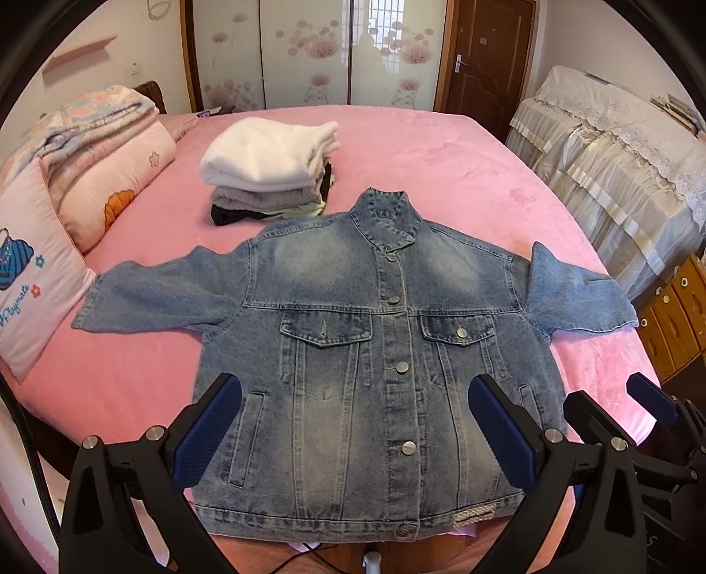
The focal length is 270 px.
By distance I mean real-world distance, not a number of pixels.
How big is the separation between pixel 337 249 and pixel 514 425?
42.9 cm

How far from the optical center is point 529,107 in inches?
47.75

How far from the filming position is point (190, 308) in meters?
0.37

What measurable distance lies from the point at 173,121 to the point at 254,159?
1185mm

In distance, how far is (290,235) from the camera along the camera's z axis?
488 millimetres

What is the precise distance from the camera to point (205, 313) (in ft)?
1.22

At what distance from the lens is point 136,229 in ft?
1.78

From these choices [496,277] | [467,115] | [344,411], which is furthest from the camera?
[467,115]

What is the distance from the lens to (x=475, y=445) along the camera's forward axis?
28.2 centimetres

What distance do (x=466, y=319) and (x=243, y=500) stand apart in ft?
1.31

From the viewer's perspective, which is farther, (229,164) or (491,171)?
(491,171)

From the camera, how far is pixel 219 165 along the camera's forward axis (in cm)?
45.1

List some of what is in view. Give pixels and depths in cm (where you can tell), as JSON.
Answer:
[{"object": "folded quilt", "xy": [92, 123]}, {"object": "pink bed", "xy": [463, 168], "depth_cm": 74.6}, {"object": "blue denim jacket", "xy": [380, 353], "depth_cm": 36.0}, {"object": "lace-covered cabinet", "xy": [618, 168]}]

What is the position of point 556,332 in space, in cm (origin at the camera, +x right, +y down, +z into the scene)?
(36.8, 5.8, 38.5)

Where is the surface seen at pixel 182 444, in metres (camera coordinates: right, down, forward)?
(-0.050, 0.043, 0.060)

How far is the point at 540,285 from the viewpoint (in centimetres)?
41.1

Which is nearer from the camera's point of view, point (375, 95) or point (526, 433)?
point (526, 433)

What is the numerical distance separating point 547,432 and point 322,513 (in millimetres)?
287
